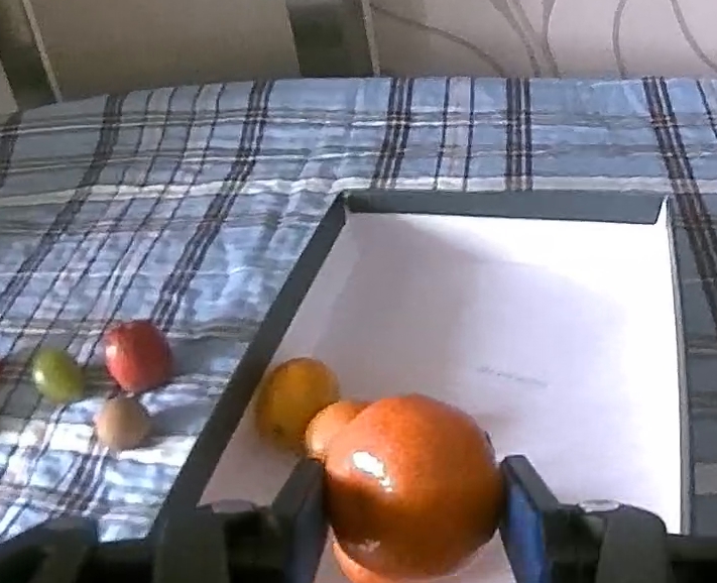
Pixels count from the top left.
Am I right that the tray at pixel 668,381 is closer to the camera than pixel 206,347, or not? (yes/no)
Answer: Yes
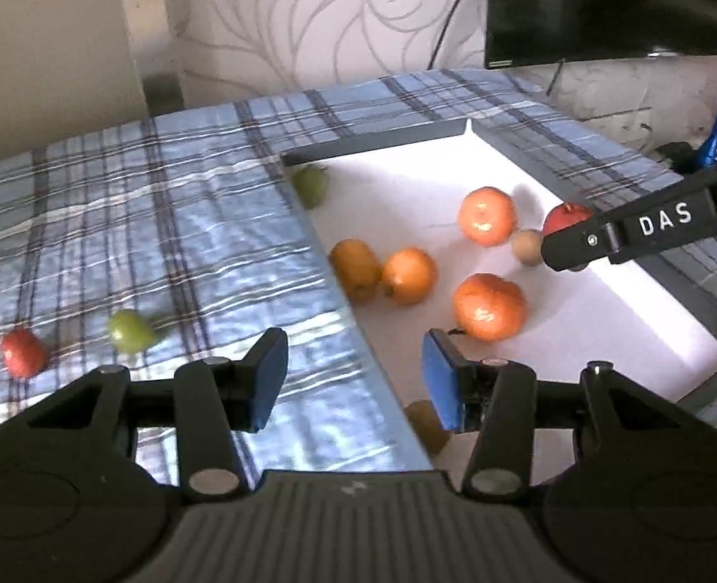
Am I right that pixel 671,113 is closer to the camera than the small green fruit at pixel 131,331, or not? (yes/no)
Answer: No
